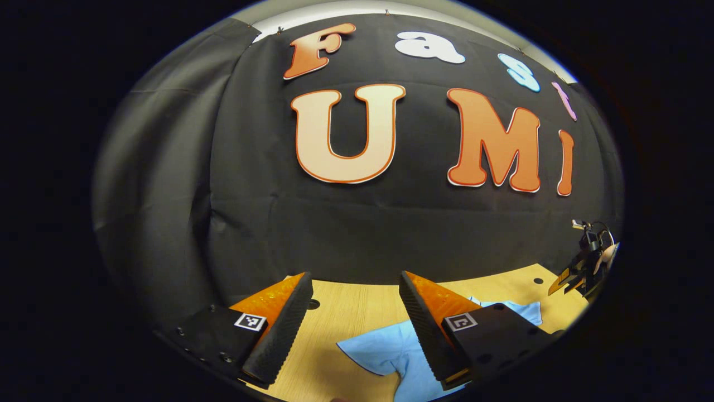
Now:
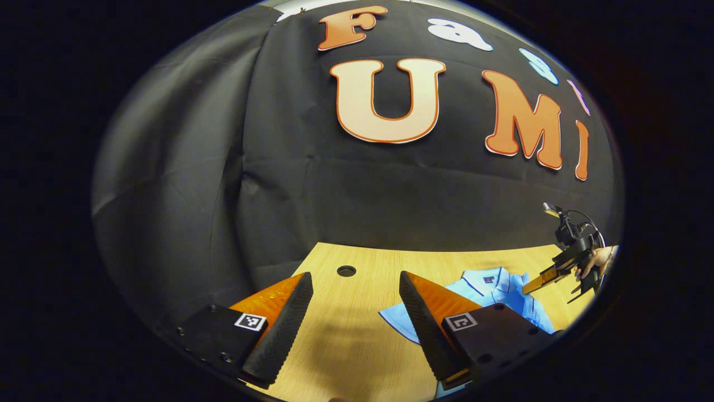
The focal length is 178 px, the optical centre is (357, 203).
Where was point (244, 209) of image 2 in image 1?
[215, 245]
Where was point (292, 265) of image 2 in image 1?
hidden
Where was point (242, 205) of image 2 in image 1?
[212, 242]
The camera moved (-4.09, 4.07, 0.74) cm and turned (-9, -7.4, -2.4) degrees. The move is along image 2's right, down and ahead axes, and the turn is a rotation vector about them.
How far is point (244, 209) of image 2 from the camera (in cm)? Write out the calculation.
Same point in image 1: (215, 245)
Lens distortion: too large to triangulate
Depth ≈ 48.1 cm
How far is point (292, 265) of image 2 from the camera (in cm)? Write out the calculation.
Same point in image 1: hidden, so can't triangulate
Depth ≈ 53.1 cm
